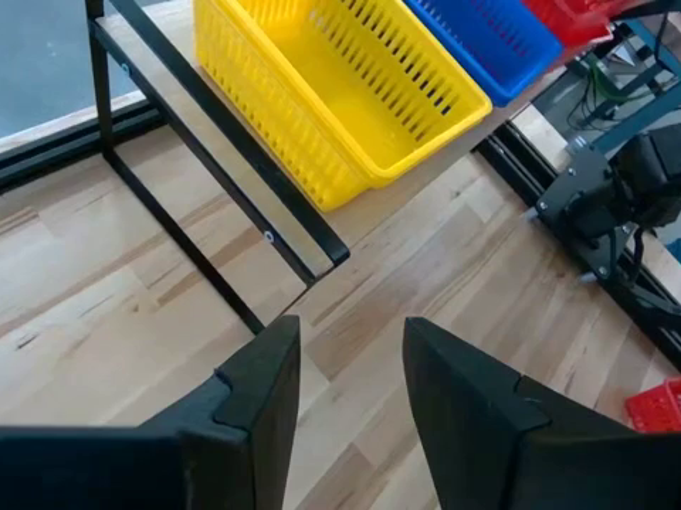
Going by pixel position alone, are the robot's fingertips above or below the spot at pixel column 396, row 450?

above

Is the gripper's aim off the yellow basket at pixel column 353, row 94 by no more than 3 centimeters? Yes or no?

no

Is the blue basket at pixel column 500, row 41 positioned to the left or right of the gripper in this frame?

right

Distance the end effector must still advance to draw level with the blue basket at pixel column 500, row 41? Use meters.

0.333 meters

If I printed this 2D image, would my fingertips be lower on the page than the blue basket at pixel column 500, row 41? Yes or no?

yes

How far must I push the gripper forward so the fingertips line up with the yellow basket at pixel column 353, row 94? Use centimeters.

23.3 centimeters

